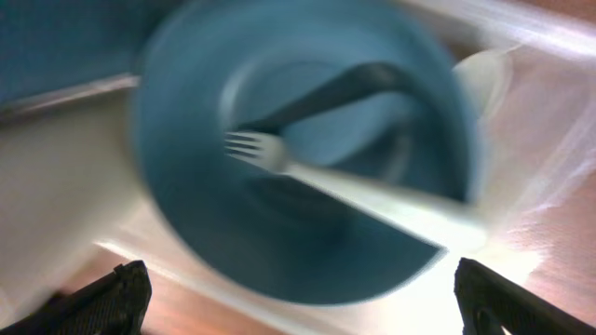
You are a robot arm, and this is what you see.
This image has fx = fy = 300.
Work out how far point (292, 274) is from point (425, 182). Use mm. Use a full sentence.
In the real scene, point (292, 274) and point (425, 182) are separated by 97 millimetres, point to point.
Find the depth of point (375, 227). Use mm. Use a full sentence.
Point (375, 227) is at a depth of 189 millimetres.
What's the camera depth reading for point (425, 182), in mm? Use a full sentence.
In camera coordinates, point (425, 182) has a depth of 164 millimetres.
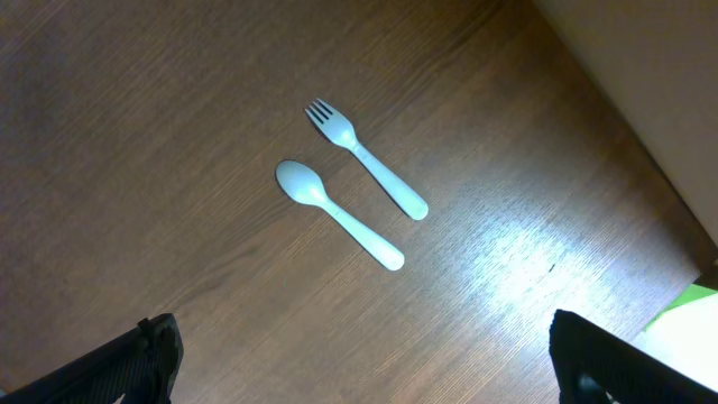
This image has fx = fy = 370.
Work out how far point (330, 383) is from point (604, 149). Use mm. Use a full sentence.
In the real scene, point (330, 383) and point (604, 149) are separated by 391 millimetres, point to point.
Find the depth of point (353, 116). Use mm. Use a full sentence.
Point (353, 116) is at a depth of 361 millimetres.
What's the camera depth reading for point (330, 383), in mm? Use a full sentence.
In camera coordinates, point (330, 383) has a depth of 386 millimetres.
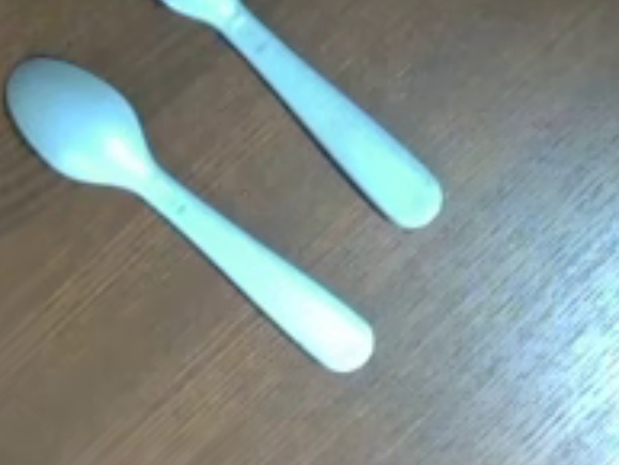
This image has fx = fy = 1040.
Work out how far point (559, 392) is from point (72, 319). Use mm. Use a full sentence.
In the real scene, point (559, 392) and point (72, 319) are separated by 184 millimetres, point to point.
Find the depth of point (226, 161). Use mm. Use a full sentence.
Point (226, 161) is at a depth of 367 millimetres.
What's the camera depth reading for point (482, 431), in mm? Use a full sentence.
In camera coordinates, point (482, 431) has a depth of 401 millimetres.
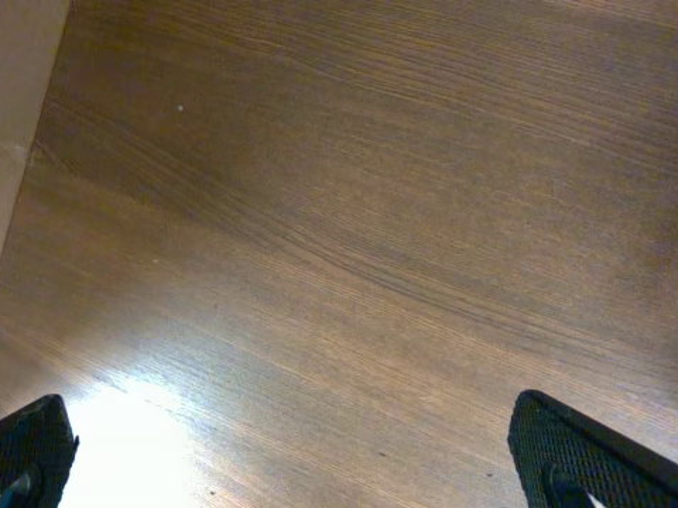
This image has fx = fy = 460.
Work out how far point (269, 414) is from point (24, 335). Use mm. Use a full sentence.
In the real scene, point (269, 414) and point (24, 335) are separated by 308 millimetres, point to point.
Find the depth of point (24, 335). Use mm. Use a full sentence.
Point (24, 335) is at a depth of 500 millimetres.
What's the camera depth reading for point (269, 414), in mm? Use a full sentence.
In camera coordinates, point (269, 414) has a depth of 444 millimetres.
